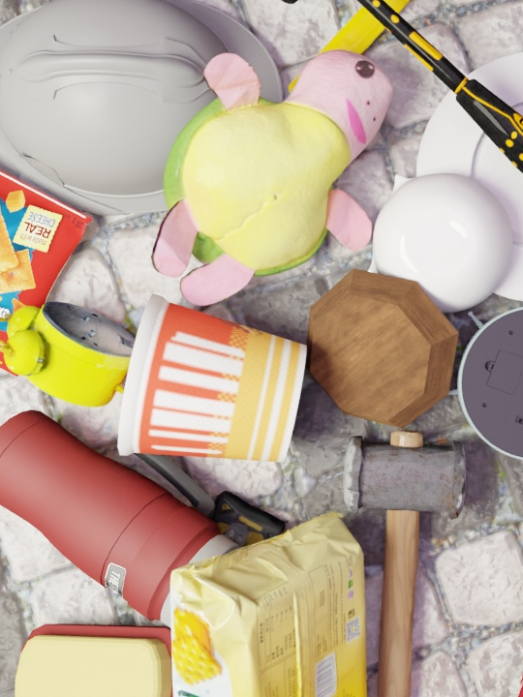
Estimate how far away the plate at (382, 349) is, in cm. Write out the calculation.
Endpoints: (382, 274), (382, 424)
True size ≈ 11.8 cm
Apparent size = 424 - 274 = 150 px
Focal length ≈ 890 px
Distance from the camera = focal length · true size / apparent size = 890 · 11.8 / 150 = 70.0 cm
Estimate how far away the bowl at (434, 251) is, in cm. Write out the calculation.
Endpoints: (372, 243), (513, 243)
True size ≈ 11.2 cm
Apparent size = 513 - 372 = 141 px
Distance from the camera = focal length · true size / apparent size = 890 · 11.2 / 141 = 70.7 cm
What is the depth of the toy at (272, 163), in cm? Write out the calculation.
Endpoints: (222, 53), (222, 301)
True size ≈ 18.9 cm
Apparent size = 301 - 53 = 248 px
Distance from the camera = focal length · true size / apparent size = 890 · 18.9 / 248 = 67.8 cm
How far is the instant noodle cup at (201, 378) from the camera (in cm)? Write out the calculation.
Endpoints: (125, 378), (304, 378)
True size ≈ 13.8 cm
Apparent size = 304 - 125 = 179 px
Distance from the camera = focal length · true size / apparent size = 890 · 13.8 / 179 = 68.6 cm
